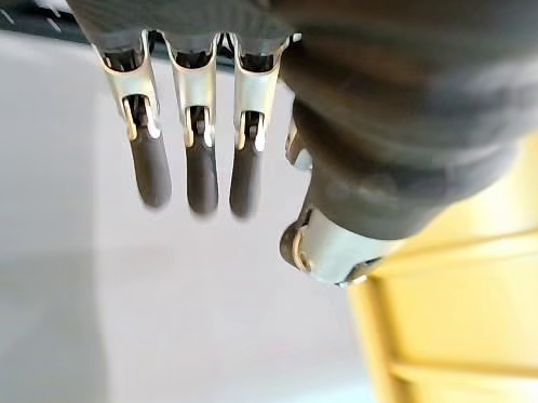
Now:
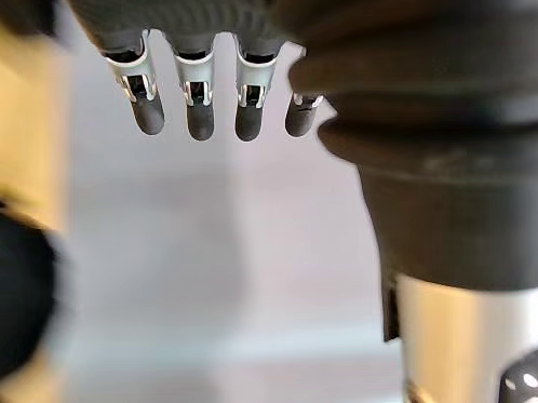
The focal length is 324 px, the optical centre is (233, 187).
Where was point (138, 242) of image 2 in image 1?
out of view
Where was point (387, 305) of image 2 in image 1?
on the gripper
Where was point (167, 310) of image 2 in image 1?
out of view
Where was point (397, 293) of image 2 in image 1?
on the gripper
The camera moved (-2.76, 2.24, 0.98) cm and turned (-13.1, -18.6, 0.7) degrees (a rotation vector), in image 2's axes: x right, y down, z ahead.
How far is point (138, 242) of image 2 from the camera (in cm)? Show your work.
Match in image 1: out of view, so can't triangulate
Depth ≈ 64.5 cm
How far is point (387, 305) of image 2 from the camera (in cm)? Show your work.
Match in image 1: it moves with the camera, so can't triangulate
Depth ≈ 6.2 cm
